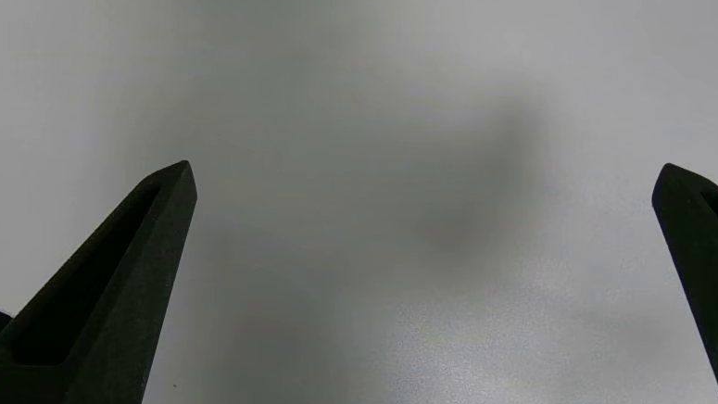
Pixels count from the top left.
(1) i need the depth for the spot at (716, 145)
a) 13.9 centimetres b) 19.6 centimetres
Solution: b
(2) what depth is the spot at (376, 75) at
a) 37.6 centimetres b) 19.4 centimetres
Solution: b
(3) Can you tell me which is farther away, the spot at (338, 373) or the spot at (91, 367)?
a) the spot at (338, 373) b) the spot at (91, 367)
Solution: a
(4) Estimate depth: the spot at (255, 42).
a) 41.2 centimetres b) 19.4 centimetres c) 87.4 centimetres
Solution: b
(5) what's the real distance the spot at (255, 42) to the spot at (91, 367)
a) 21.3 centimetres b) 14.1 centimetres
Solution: b
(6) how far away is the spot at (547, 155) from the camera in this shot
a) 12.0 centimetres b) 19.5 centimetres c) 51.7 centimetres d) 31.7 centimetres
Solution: b
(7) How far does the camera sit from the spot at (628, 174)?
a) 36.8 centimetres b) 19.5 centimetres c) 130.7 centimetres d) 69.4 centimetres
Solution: b
